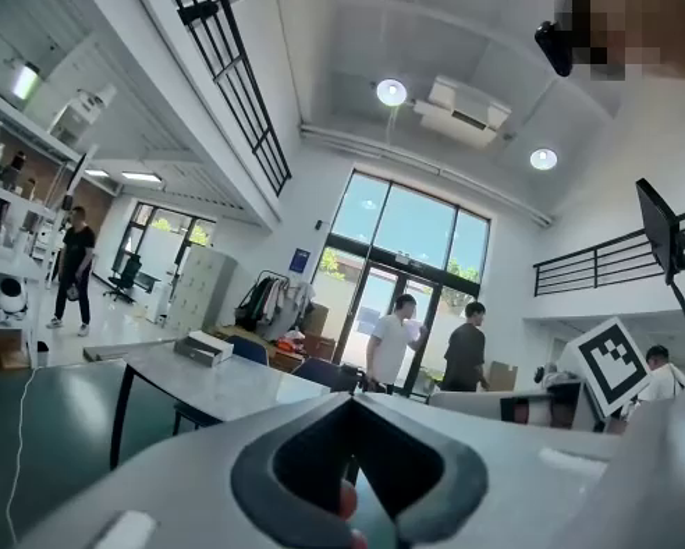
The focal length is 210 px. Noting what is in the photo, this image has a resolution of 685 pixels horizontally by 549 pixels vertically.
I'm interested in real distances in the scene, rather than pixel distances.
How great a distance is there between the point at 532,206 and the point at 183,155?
694.7cm

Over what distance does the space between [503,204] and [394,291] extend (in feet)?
11.279

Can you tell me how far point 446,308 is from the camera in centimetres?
402.8

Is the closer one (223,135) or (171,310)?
(223,135)

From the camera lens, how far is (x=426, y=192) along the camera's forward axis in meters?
4.475

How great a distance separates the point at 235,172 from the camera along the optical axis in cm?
243.3

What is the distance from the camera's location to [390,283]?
4.158 metres

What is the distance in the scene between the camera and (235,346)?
1.300 meters

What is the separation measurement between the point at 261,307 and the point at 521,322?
5.226 meters

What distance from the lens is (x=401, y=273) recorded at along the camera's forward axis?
4.189m

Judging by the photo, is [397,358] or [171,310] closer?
[397,358]

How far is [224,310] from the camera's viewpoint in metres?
3.788

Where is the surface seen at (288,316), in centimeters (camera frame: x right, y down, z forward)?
(-96.5, 75.8, 366.7)

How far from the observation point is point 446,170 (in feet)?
12.675

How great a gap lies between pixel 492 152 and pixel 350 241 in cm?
400.3

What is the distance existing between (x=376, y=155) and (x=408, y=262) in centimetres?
235.7

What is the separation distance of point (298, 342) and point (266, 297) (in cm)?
94.1

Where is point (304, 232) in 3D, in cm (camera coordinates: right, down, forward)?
(-75.3, -84.2, 409.1)

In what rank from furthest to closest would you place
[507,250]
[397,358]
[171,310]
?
1. [507,250]
2. [171,310]
3. [397,358]

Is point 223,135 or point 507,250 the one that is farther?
point 507,250

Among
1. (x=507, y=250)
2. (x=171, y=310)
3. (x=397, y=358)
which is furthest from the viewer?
(x=507, y=250)

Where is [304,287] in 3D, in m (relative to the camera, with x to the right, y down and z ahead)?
(-0.656, 0.224, 3.563)

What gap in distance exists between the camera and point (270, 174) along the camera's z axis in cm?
364.0
